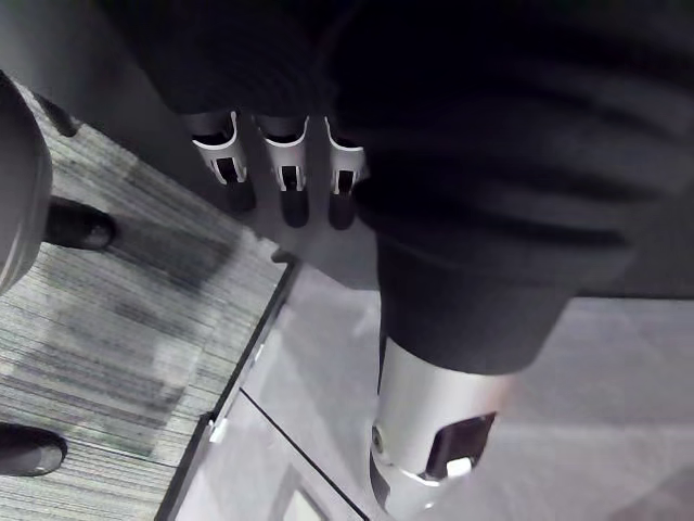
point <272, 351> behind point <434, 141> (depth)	53 centimetres
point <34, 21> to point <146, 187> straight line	48 centimetres
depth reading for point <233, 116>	10 centimetres
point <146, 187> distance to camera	56 centimetres
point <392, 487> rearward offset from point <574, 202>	6 centimetres
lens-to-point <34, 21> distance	13 centimetres
